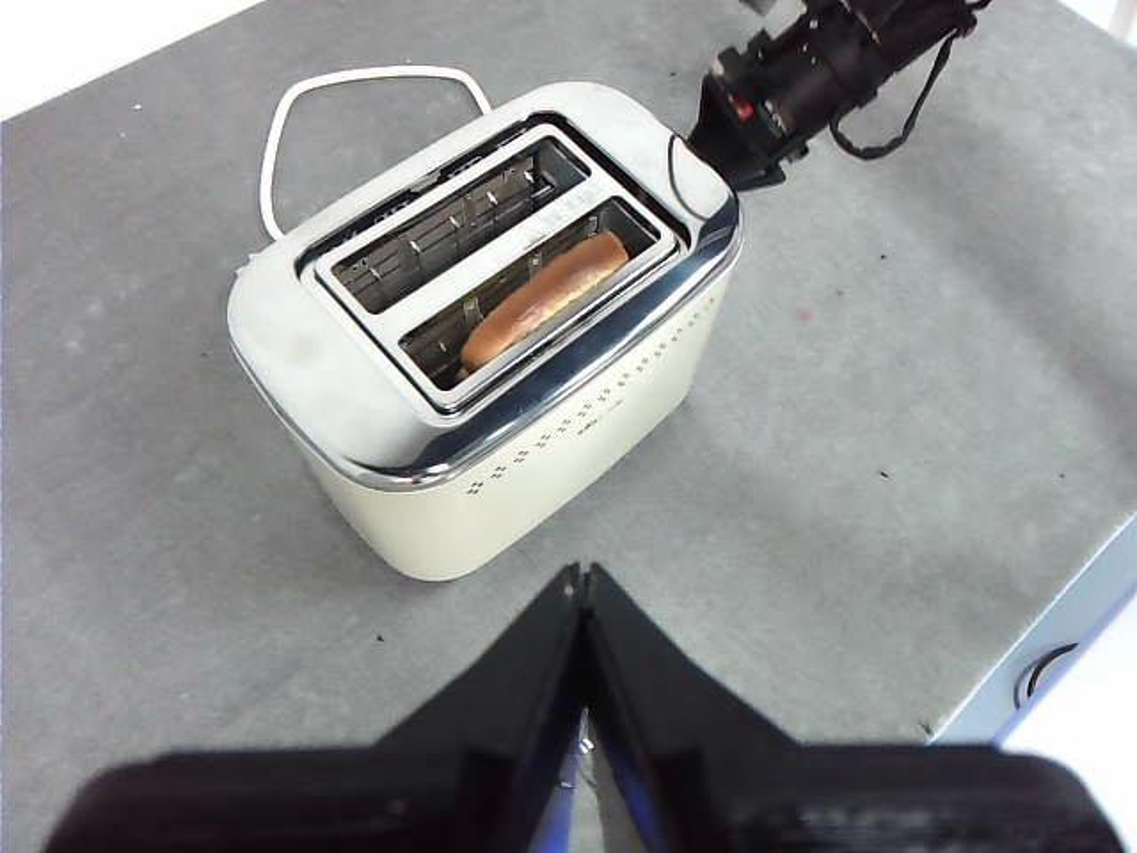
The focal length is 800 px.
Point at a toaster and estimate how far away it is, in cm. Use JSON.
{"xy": [517, 446], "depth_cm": 37.3}
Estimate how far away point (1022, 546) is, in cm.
53.5
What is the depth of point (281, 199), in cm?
62.7
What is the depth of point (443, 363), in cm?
39.2
